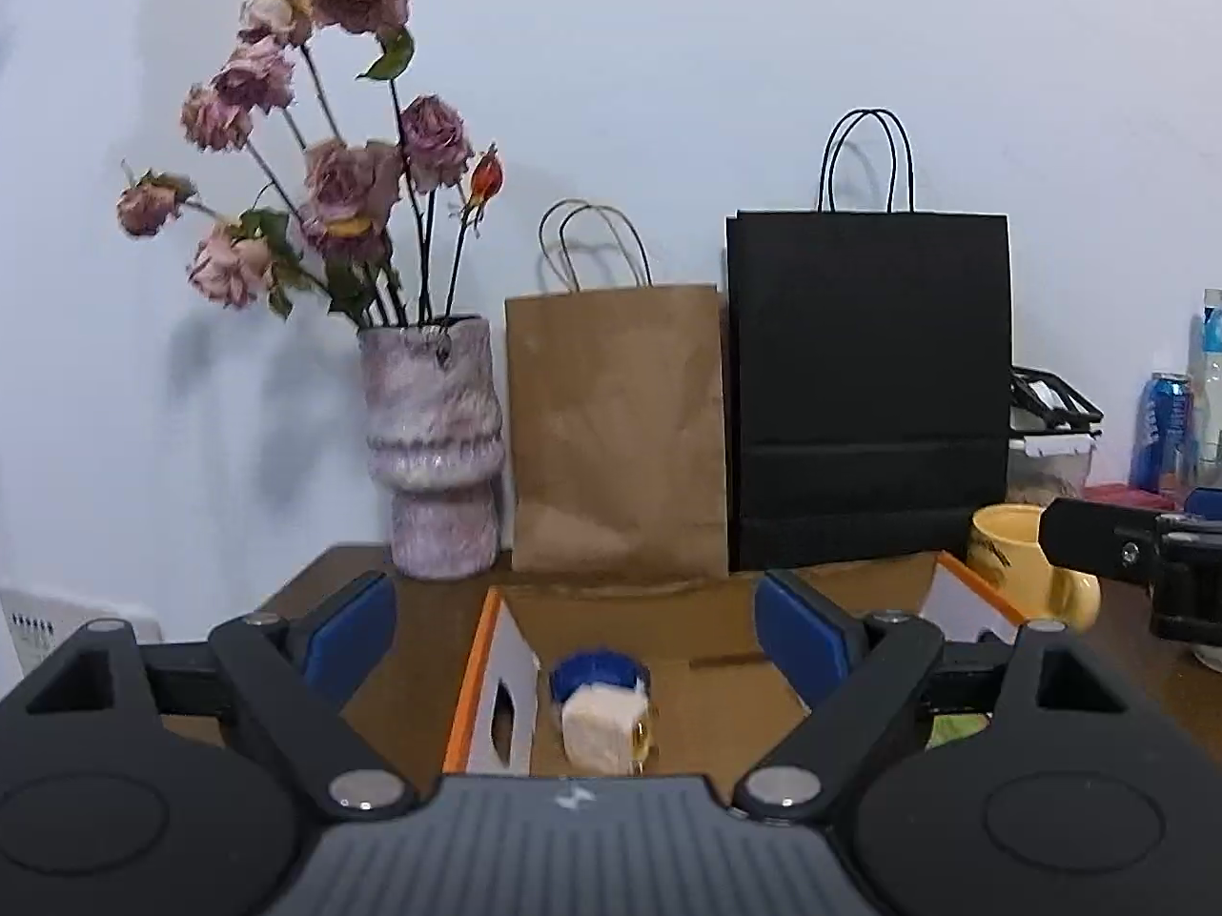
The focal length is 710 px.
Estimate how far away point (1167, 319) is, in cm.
60.4
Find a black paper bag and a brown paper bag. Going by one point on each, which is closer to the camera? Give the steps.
Black paper bag: pixel (869, 327), depth: about 55.7 cm
Brown paper bag: pixel (616, 378), depth: about 64.1 cm
Compare the depths: 55.7 < 64.1
Closer: black paper bag
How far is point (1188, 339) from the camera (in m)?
0.60
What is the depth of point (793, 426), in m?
0.58
